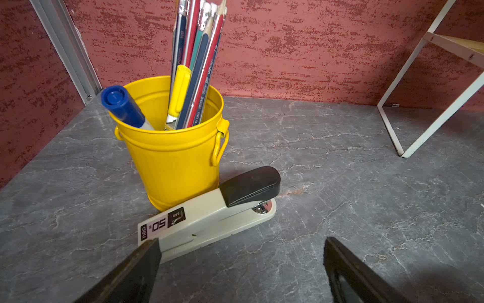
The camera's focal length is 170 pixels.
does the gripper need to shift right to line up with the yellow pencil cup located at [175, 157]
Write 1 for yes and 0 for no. 0
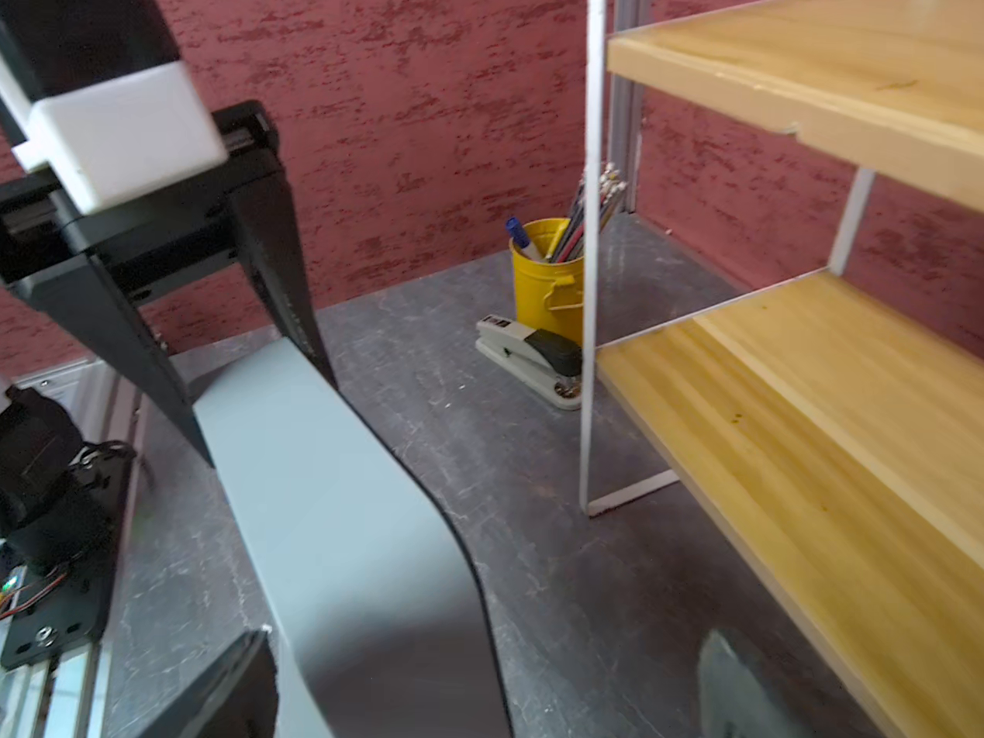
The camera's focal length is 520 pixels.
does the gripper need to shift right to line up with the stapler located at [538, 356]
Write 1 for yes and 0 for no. 1
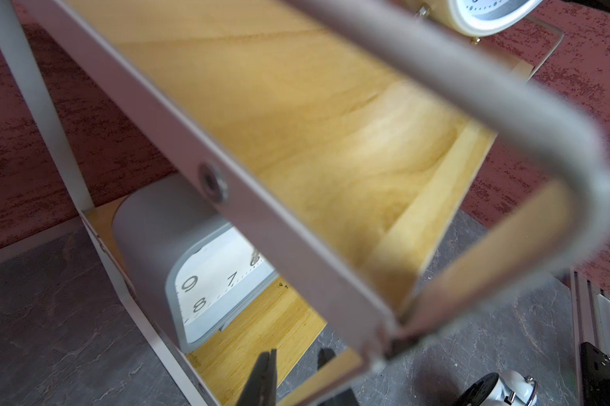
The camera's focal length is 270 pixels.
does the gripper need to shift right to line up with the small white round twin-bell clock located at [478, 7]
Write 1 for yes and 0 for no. 1
